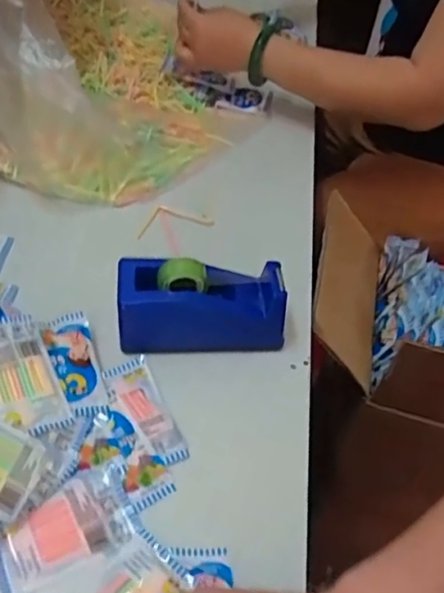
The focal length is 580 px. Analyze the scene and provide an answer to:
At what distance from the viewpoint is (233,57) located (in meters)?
0.806

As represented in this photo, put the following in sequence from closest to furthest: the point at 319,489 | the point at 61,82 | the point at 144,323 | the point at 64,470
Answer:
the point at 64,470
the point at 144,323
the point at 61,82
the point at 319,489

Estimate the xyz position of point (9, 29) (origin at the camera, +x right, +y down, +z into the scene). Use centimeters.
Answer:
(-21.5, -26.6, 60.9)

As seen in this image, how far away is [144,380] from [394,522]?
1.524ft

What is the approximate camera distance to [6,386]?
1.428ft

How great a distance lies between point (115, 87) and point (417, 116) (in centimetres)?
38.1

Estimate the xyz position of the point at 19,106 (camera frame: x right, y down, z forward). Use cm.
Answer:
(-21.2, -19.6, 62.1)

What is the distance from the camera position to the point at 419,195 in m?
0.838

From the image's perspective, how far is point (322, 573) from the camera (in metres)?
1.016

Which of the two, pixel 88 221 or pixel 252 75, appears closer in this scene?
pixel 88 221

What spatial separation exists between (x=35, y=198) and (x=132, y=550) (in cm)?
43.8

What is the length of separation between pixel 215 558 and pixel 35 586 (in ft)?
0.415

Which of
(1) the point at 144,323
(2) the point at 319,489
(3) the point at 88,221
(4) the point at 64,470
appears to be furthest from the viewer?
(2) the point at 319,489

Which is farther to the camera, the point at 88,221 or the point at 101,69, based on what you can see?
the point at 101,69

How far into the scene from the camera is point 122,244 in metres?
0.692

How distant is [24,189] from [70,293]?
0.462 feet

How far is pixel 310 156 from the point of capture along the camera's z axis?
30.88 inches

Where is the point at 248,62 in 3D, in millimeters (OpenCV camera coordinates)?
(34, -304, 804)

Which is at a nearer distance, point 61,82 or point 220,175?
point 61,82

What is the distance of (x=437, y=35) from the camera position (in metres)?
0.682

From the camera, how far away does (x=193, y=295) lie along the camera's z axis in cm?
48.9

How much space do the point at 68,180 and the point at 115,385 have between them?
264 mm

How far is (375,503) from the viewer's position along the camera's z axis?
2.451 feet
